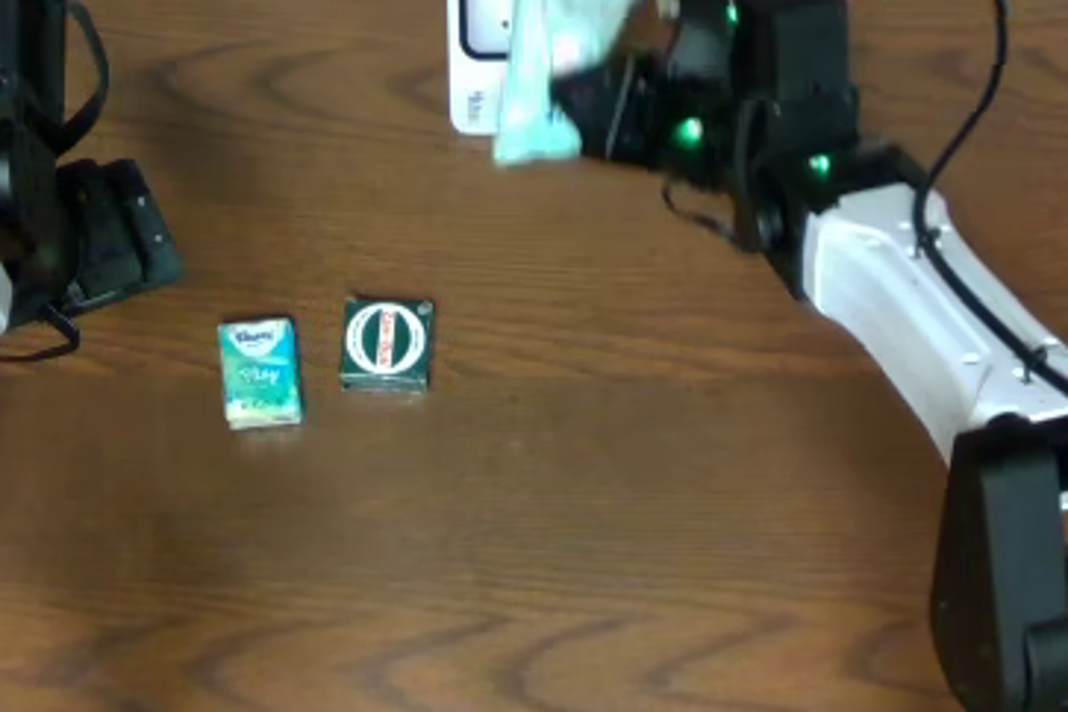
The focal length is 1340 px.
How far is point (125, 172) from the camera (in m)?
0.692
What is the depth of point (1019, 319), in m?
0.563
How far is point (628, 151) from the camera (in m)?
0.791
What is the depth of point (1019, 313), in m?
0.566
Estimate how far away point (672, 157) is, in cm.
78.2
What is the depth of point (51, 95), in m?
0.572
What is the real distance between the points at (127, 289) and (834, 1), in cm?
37.8
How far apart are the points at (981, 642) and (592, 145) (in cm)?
38.6
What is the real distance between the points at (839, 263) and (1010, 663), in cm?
21.1
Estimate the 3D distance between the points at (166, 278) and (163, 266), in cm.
0.6
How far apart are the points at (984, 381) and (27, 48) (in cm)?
41.5
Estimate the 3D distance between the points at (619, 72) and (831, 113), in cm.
13.4
